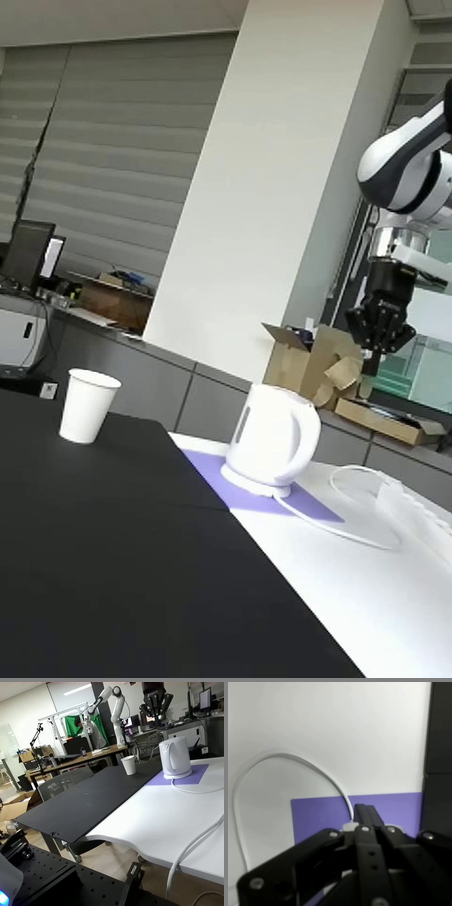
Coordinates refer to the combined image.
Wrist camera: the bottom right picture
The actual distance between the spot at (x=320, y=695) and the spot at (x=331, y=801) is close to 190mm.
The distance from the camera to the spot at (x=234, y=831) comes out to 440mm.
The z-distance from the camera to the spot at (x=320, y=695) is 393mm.
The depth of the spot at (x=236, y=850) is 450mm.
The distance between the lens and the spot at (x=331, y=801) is 437mm.
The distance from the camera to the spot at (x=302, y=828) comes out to 446mm.
